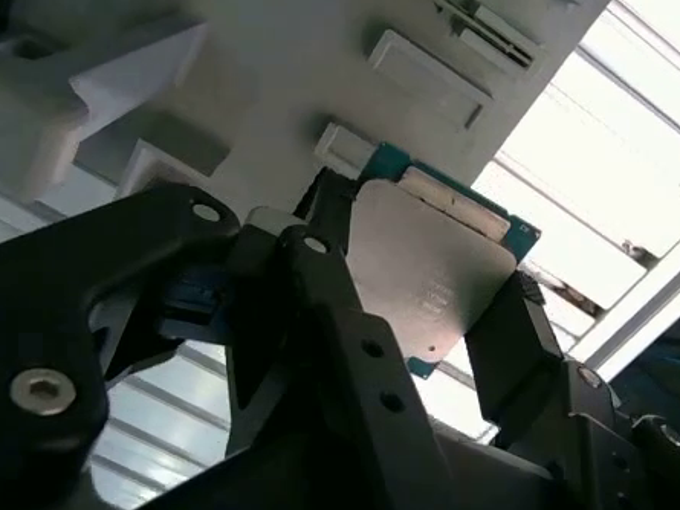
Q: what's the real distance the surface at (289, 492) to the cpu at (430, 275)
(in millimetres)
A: Somewhere around 84 millimetres.
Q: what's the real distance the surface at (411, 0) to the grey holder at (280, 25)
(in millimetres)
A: Somewhere around 57 millimetres.
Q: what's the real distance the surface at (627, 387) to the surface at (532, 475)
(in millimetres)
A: Somewhere around 1341 millimetres.
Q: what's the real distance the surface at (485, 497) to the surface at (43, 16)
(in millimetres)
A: Somewhere around 282 millimetres.
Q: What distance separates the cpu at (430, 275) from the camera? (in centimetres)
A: It's 14.6 centimetres away.
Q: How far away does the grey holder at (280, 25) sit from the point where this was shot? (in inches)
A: Close to 10.5 inches.
